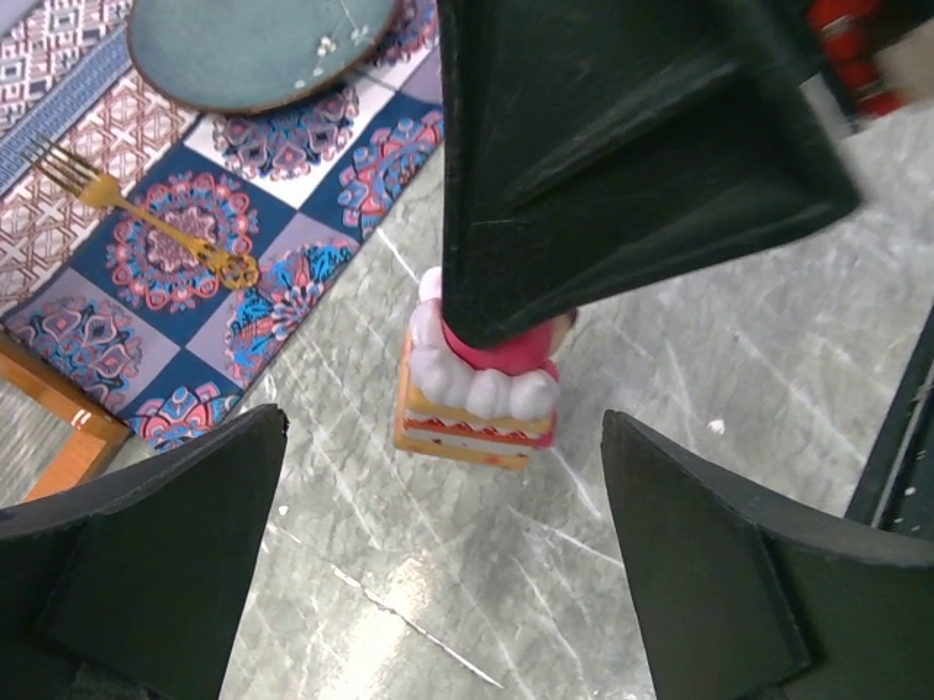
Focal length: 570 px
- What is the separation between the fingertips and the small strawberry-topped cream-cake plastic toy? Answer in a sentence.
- The fingertips are 16 mm from the small strawberry-topped cream-cake plastic toy.
